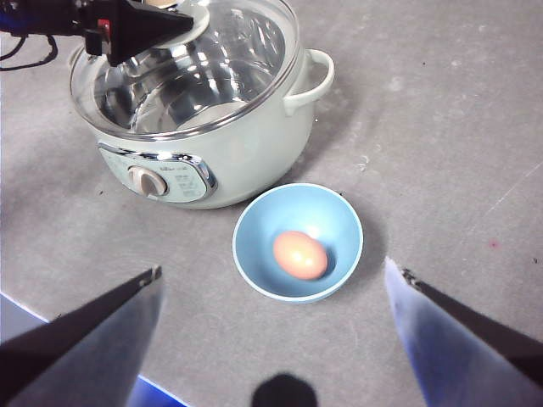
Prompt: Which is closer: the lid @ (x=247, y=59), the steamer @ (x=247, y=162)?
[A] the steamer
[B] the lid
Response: A

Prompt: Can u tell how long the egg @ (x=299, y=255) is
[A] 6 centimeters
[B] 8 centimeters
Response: A

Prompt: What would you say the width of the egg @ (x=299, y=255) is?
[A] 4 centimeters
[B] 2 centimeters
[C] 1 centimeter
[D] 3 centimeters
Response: A

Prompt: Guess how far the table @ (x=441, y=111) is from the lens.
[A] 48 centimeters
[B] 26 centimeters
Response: A

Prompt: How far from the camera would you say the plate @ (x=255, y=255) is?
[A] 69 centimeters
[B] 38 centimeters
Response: B

